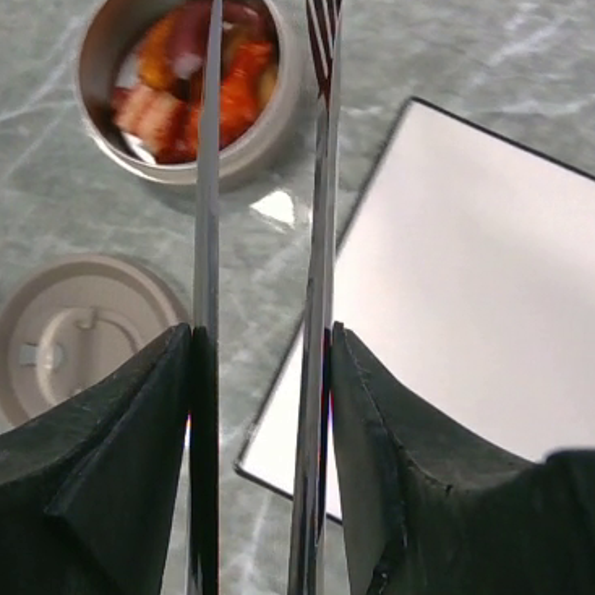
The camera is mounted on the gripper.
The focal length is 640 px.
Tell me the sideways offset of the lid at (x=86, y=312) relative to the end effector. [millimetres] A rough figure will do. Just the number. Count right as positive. -102
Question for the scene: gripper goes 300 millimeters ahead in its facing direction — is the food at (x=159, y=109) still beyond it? nope
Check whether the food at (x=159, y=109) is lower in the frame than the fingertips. nope
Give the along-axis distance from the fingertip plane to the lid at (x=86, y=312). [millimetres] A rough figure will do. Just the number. 120
